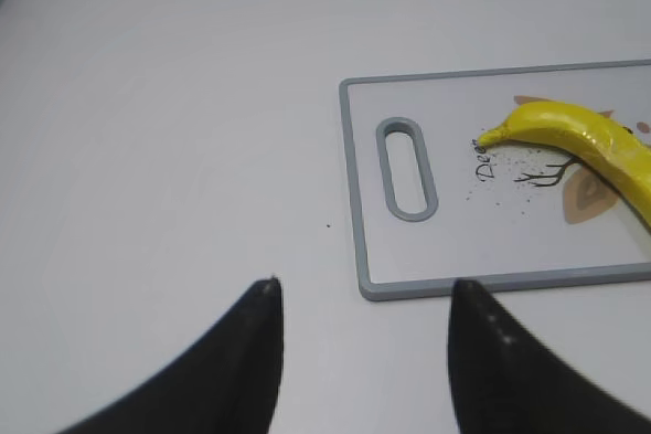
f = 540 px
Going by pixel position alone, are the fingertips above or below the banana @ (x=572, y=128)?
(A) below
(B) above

(A)

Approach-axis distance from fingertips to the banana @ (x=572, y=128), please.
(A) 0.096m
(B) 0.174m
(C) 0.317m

(C)

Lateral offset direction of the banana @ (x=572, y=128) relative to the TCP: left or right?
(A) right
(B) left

(A)

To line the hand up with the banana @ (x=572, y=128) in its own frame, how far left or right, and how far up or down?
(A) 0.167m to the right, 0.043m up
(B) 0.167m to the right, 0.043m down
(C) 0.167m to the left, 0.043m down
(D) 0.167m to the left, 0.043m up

(B)

